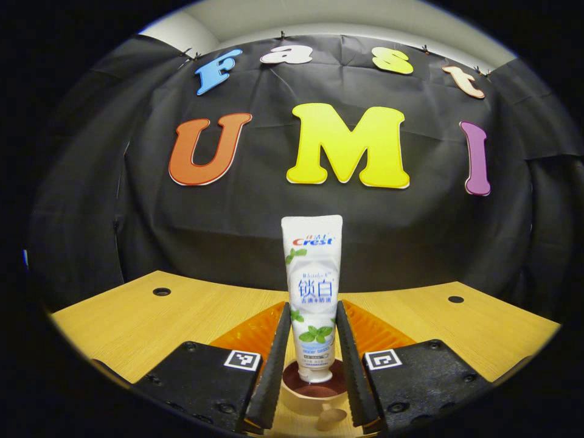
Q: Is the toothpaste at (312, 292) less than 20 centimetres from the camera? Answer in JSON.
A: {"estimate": true}
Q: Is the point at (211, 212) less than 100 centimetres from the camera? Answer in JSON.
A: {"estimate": true}
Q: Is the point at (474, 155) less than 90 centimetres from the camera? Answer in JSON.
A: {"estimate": true}
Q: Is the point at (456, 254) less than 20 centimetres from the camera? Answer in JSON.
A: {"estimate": false}
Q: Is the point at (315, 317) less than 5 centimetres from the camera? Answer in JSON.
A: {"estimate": false}
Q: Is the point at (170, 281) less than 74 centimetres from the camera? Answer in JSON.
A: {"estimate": true}
